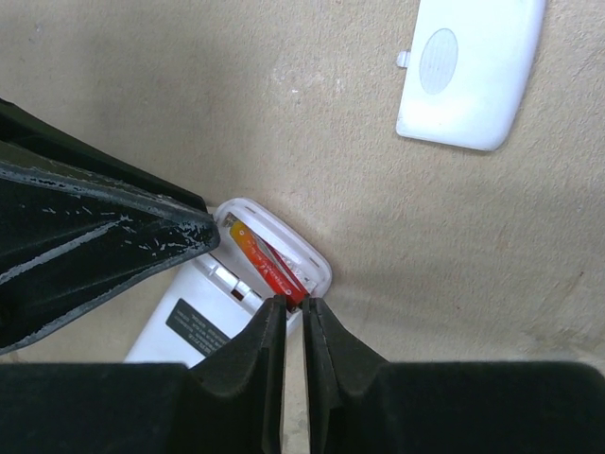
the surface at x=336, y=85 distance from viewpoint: 15 centimetres.
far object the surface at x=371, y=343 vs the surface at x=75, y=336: The surface at x=75, y=336.
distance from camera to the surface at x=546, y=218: 13 centimetres.
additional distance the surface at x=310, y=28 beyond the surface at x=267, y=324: 3 centimetres.
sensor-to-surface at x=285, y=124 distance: 16 centimetres.
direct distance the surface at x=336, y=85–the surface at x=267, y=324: 9 centimetres.
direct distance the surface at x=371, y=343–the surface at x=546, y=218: 8 centimetres.
